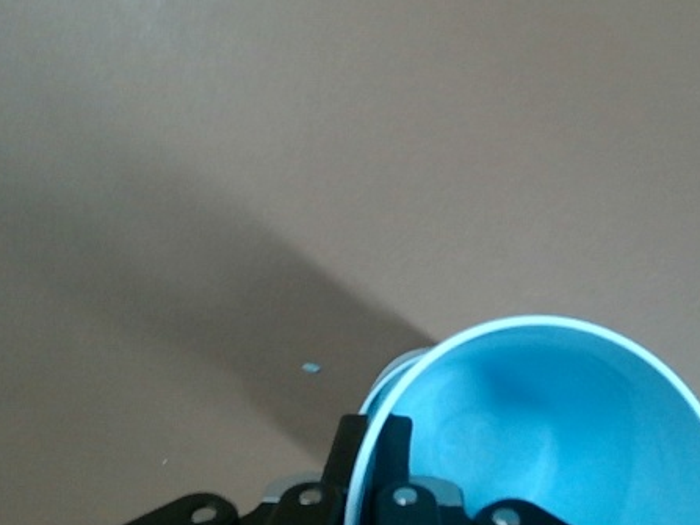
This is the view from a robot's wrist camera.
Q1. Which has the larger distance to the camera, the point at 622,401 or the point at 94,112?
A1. point at 94,112

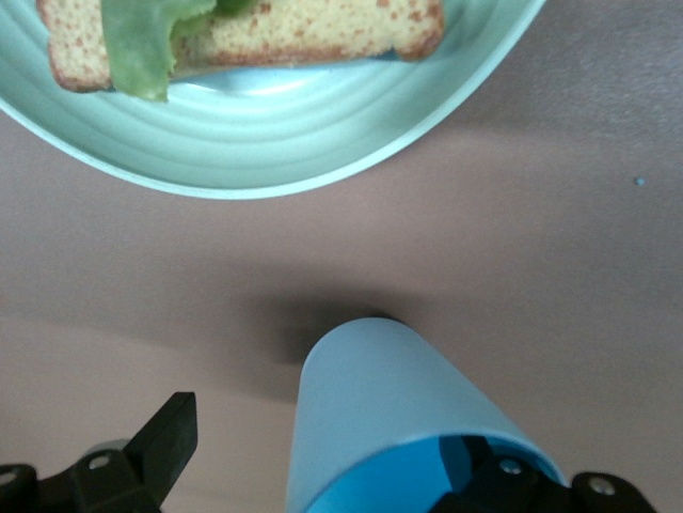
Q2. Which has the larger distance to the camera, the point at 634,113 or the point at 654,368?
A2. point at 654,368

